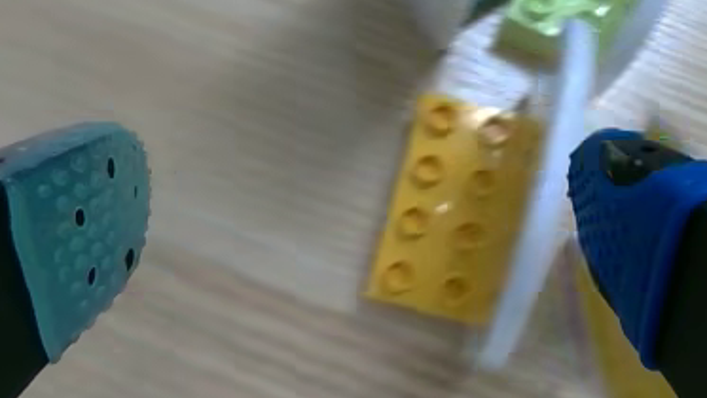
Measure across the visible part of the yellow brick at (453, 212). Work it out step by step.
Real span ≈ 6.8 cm
Opposite edges: (425, 313), (485, 104)
Span in pixels = sqrt((485 - 425)^2 + (313 - 104)^2) = 217 px
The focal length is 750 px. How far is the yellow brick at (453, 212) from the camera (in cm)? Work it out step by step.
Depth = focal length * real span / span in pixels = 750 * 6.8 / 217 = 23.5 cm
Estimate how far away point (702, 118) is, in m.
0.26
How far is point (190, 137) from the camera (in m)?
0.24
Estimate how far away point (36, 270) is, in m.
0.10
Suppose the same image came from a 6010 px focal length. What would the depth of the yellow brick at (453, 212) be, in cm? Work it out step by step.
Depth = focal length * real span / span in pixels = 6010 * 6.8 / 217 = 188.3 cm
